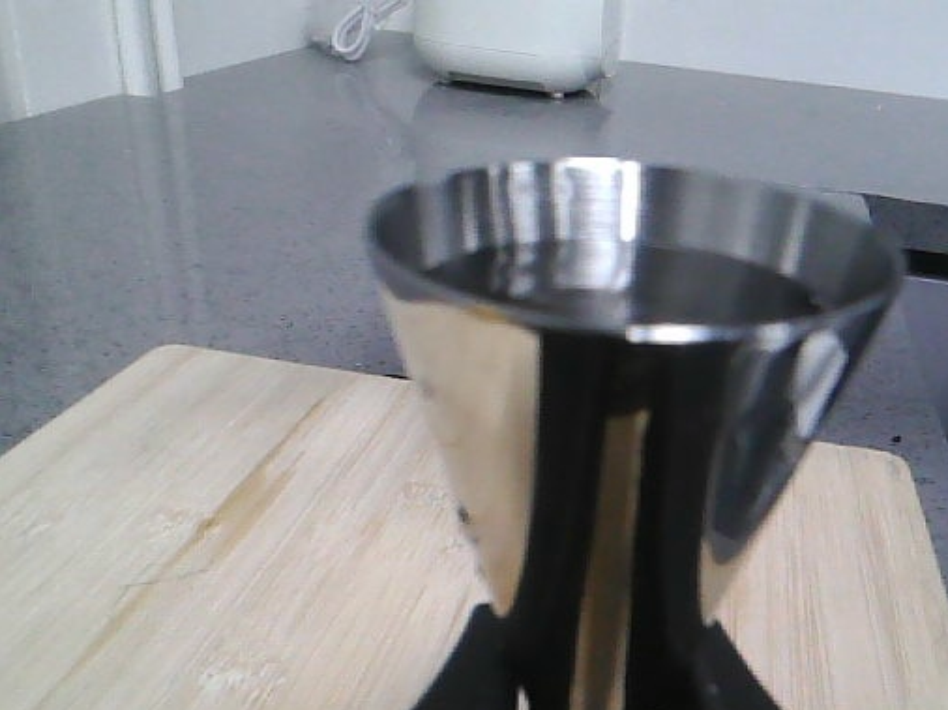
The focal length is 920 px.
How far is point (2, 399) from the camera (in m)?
0.338
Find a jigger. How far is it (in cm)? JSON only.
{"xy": [630, 338], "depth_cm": 6.2}
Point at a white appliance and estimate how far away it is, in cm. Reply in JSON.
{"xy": [531, 45], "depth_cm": 91.2}
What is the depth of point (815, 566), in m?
0.265
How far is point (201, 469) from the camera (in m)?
0.278
